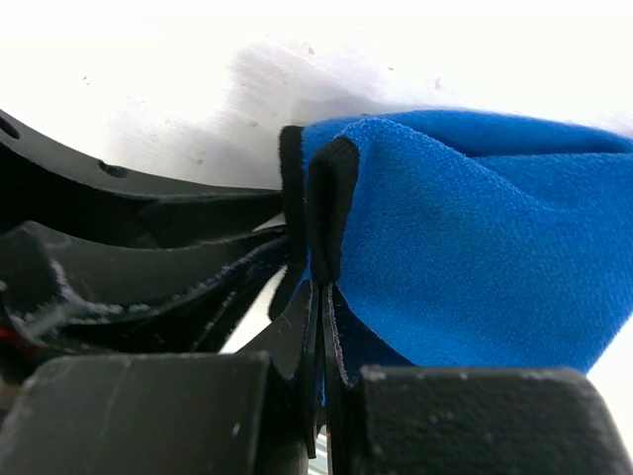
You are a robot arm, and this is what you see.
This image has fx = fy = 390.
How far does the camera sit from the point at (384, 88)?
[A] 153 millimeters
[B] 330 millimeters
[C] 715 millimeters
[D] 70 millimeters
[A]
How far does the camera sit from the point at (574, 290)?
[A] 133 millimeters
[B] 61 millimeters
[A]
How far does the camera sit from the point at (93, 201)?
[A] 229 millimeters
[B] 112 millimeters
[B]
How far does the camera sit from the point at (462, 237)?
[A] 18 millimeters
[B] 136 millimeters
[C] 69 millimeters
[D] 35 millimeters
[B]
